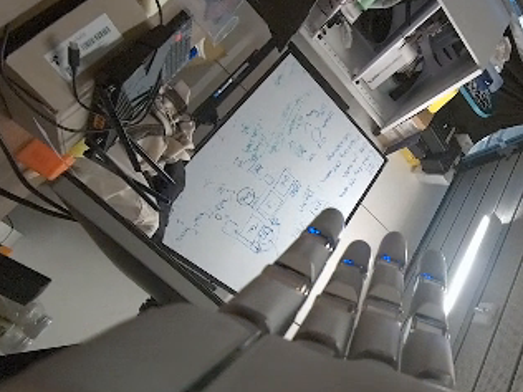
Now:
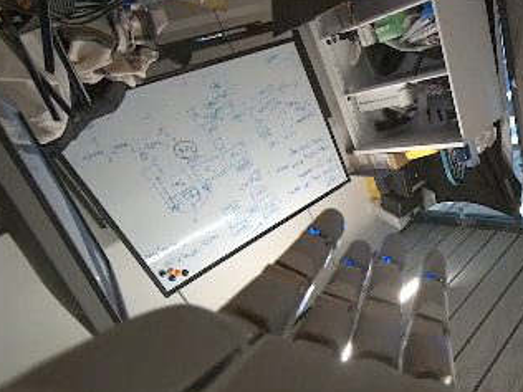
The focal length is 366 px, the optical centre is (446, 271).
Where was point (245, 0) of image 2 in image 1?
[238, 36]
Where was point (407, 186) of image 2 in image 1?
[441, 140]
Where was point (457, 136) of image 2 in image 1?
[472, 65]
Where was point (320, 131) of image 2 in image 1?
[345, 126]
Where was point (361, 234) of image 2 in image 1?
[415, 205]
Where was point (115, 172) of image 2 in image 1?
[204, 240]
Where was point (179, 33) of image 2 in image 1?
[201, 96]
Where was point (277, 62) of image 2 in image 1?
[284, 80]
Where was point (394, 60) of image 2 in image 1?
[385, 21]
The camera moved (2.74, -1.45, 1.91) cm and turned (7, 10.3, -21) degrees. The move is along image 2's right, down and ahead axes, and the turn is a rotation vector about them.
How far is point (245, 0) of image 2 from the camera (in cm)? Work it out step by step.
Same point in image 1: (238, 36)
Lens distortion: small, but non-square pixels can throw off triangulation
Depth by eye ≈ 186.5 cm
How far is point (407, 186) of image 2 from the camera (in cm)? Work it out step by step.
Same point in image 1: (441, 140)
Lens distortion: small, but non-square pixels can throw off triangulation
Depth by eye ≈ 252.9 cm
